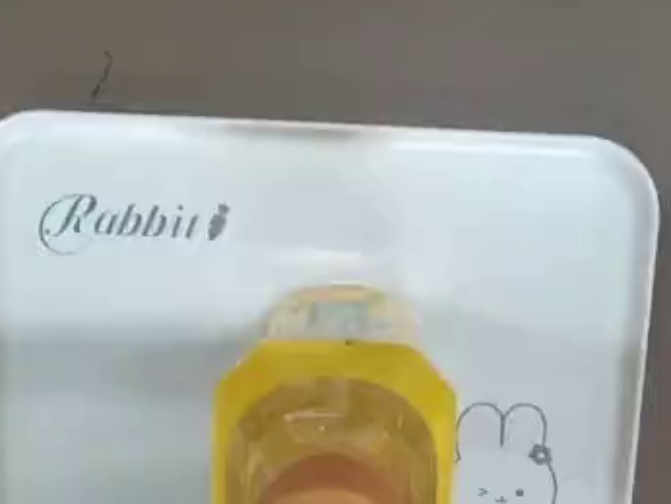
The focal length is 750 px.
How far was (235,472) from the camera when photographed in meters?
0.161

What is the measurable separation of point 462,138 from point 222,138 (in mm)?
107

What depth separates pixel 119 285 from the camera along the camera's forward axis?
0.344m

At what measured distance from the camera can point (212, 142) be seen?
0.341 metres

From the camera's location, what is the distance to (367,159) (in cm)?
34.0

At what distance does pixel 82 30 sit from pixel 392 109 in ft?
0.467

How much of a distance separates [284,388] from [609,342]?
22.1 cm

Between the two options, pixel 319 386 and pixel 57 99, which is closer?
pixel 319 386

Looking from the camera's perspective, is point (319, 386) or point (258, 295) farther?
point (258, 295)

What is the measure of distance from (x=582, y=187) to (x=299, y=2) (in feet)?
0.489

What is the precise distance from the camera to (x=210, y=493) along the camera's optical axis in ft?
1.132

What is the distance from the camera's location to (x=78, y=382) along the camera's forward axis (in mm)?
345

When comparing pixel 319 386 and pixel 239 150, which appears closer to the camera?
pixel 319 386

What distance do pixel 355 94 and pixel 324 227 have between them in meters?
0.061

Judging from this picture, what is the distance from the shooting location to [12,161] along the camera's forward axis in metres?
0.342

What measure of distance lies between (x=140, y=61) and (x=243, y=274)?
10.5cm

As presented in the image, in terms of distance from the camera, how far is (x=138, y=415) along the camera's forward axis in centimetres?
34.5

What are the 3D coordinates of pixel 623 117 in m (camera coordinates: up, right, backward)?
(0.059, 0.128, -0.339)

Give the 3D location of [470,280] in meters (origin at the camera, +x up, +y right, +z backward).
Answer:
(-0.013, 0.061, -0.341)

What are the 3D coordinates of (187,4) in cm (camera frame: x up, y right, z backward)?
(10.9, -6.6, -34.1)

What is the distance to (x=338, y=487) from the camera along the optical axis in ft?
0.425
